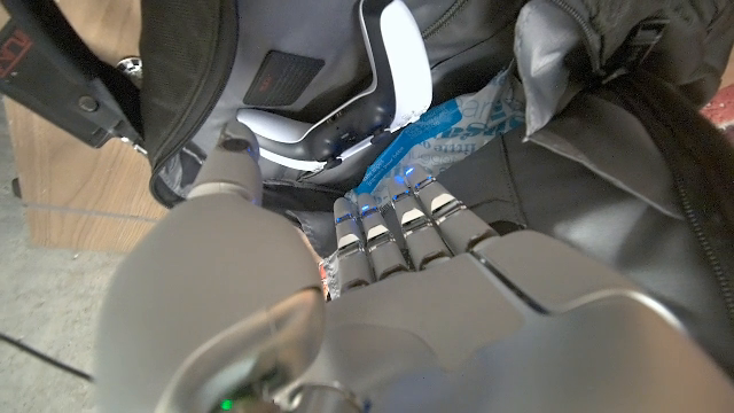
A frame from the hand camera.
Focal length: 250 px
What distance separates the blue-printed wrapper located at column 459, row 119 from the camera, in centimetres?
Somewhere near 24.2 cm.
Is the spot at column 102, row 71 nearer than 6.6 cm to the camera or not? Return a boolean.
false
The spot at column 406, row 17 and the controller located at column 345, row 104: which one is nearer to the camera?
That would be the spot at column 406, row 17.
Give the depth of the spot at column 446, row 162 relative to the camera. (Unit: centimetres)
Its depth is about 28.4 cm.
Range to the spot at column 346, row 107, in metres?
Somewhere near 0.201 m.
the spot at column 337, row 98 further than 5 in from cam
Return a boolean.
true
